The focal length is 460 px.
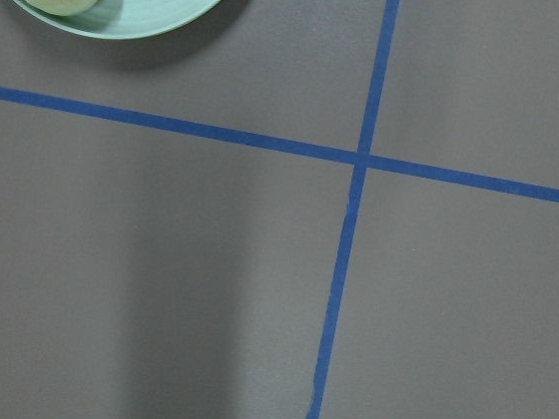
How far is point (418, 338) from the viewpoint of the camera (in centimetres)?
36.4

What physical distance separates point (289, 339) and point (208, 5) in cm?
26.0

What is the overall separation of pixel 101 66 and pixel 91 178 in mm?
89

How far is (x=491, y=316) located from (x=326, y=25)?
0.264m

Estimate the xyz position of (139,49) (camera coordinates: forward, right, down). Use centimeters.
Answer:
(36.5, -11.0, -12.6)

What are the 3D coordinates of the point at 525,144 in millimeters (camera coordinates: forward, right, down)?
(360, 193, -51)

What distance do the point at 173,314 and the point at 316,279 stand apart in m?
0.118

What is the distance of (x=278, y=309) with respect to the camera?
1.202 ft

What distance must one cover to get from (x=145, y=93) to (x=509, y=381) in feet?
1.212

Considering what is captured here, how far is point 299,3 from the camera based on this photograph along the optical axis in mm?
362

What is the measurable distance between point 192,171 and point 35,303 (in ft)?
0.542

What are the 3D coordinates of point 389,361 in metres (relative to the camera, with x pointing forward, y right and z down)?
(0.365, 0.088, 0.122)

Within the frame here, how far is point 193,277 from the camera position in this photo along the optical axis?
367 millimetres

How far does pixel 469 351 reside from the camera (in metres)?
0.364

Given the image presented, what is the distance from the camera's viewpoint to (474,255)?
1.188 ft

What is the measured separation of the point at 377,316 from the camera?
0.365 metres

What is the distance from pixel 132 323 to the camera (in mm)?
369

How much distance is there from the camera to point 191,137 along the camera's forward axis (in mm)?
365
